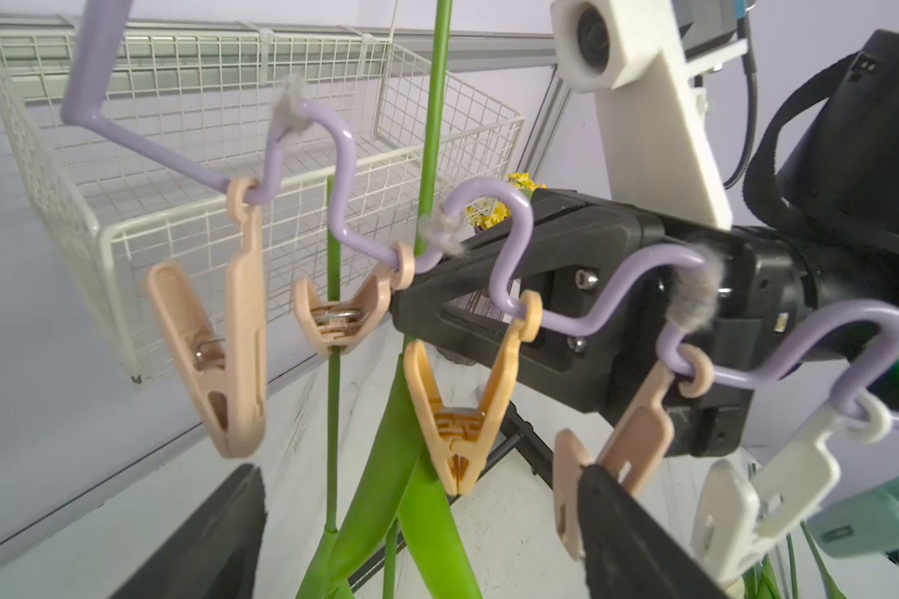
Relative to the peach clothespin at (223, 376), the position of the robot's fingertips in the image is lower.
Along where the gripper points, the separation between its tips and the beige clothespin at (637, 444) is 21 millimetres.
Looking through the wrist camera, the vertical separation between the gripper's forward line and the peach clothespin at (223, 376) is 12 millimetres up.
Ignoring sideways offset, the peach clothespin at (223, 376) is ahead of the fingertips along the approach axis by 21 millimetres.
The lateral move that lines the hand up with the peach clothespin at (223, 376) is 52 millimetres left.
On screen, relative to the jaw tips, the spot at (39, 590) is lower.
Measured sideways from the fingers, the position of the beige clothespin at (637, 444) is 60 millimetres right.
